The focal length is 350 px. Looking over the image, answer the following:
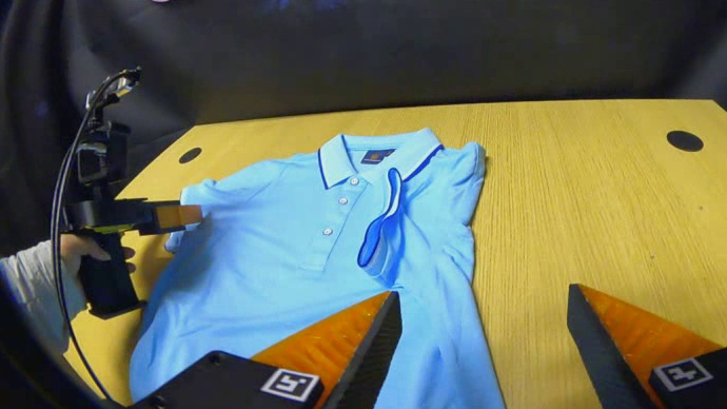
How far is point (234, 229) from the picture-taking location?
415 mm

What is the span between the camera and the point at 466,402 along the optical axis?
196 millimetres

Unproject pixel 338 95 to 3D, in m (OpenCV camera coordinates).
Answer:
(-0.051, -0.208, 0.559)

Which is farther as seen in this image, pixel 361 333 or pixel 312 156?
pixel 312 156

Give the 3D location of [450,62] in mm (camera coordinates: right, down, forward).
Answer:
(122, -244, 457)

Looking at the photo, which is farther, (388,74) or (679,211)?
(388,74)

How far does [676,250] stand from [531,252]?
0.144 m

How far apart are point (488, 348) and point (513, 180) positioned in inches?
8.51

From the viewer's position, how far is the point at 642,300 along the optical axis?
0.638 ft

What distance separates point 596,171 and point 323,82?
17.85 inches

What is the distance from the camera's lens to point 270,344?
28.2 cm

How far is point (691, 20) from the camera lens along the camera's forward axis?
0.258m

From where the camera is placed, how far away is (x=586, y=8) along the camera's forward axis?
32.1 centimetres

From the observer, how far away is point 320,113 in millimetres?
605

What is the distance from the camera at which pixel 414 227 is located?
32.9cm

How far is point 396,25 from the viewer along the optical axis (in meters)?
0.431

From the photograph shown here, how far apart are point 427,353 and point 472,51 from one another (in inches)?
17.72

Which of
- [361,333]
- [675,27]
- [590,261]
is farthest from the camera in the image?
[675,27]

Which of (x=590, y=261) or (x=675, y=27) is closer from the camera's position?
(x=590, y=261)

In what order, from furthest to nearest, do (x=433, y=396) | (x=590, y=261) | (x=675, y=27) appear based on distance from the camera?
(x=675, y=27)
(x=590, y=261)
(x=433, y=396)

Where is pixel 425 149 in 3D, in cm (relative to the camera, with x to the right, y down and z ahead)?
(7.8, -8.0, 42.0)

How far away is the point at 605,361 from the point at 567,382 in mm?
146

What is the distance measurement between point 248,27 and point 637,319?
0.630 metres
